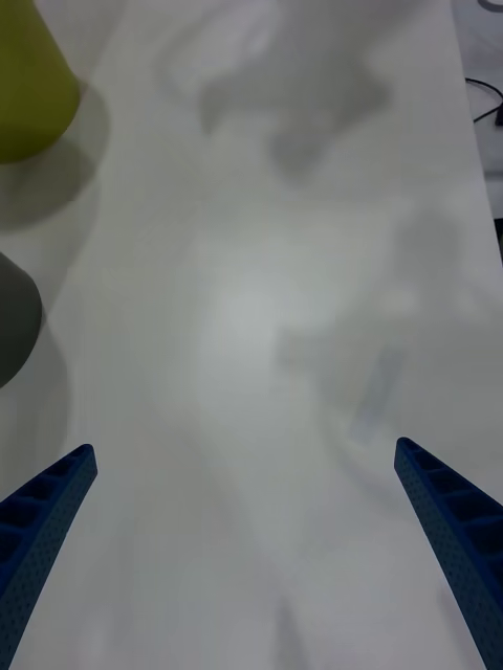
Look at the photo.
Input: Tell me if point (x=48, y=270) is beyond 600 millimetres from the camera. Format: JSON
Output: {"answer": false}
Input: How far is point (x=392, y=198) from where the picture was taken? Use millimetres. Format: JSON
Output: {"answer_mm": 381}
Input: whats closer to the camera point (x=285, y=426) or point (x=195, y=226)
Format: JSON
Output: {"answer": "point (x=285, y=426)"}
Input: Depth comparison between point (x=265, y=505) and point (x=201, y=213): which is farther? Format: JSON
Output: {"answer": "point (x=201, y=213)"}
